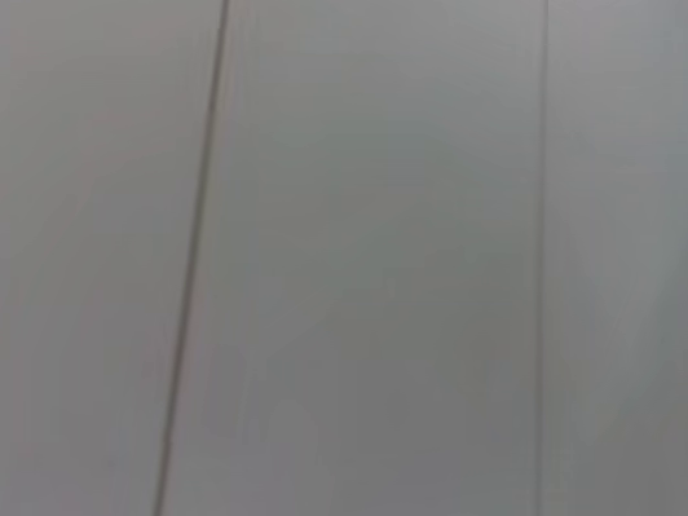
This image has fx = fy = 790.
Query: How far back from the lens is the surface at (32, 242) (cm)?
Result: 44.2 cm
Query: I want to know how far the surface at (534, 285) is from the camera. Give it in cm.
Result: 74.9 cm
Query: Need to know the nearer one: the surface at (278, 391) or the surface at (426, 269).
Result: the surface at (278, 391)
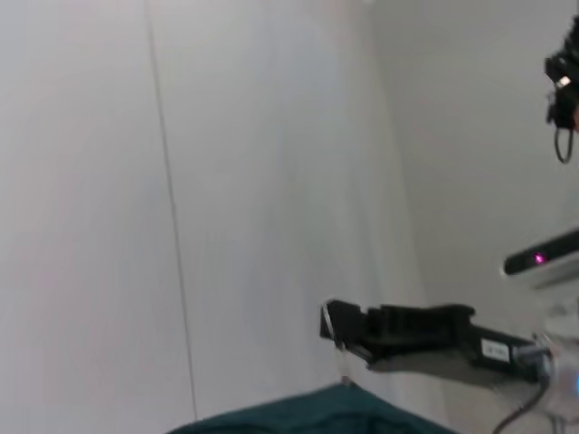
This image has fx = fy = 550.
Query: How far back from the lens is the surface at (298, 72) (cm)?
Result: 115.9 cm
Query: I want to know how far the surface at (470, 59) is from the camera. Give it in cm.
Result: 166.1 cm
Query: Need to know the nearer one: the surface at (431, 57) or the surface at (277, 142).
Result: the surface at (277, 142)
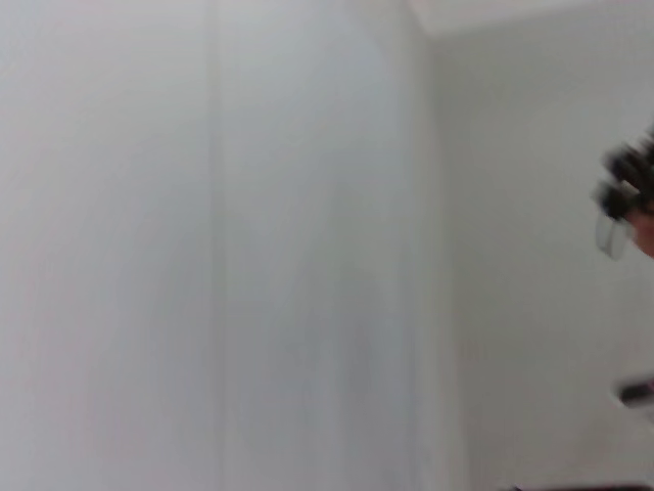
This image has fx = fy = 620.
Query: How far back from the lens is the surface at (372, 20) (cm)?
Result: 132.2 cm
Query: I want to know how far the surface at (586, 199) is from the camera. Give it in cm.
Result: 161.0 cm
Query: Need to know the nearer one: the surface at (321, 327) or the surface at (124, 136).
Result: the surface at (124, 136)
